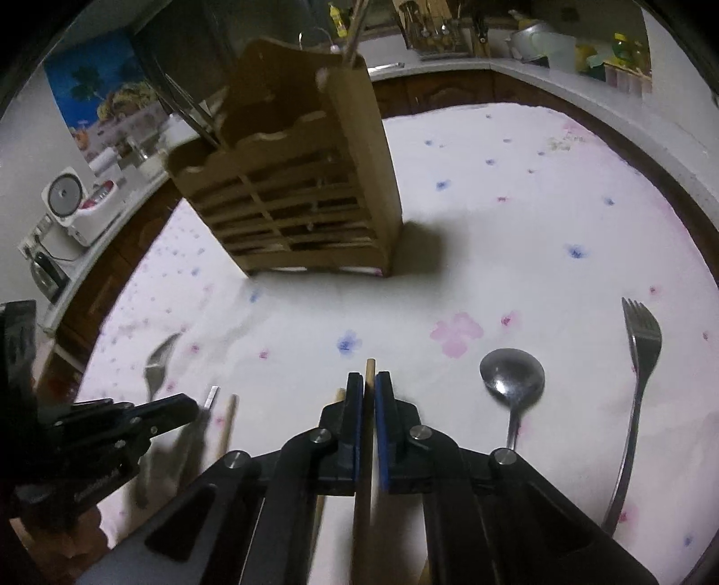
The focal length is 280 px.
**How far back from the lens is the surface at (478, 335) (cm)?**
14.5 centimetres

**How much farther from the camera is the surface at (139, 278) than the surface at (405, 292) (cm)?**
17.1 centimetres

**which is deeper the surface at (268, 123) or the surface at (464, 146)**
The surface at (464, 146)

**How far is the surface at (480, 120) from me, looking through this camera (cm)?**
31.7 centimetres

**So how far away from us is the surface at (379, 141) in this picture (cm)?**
15.3 centimetres

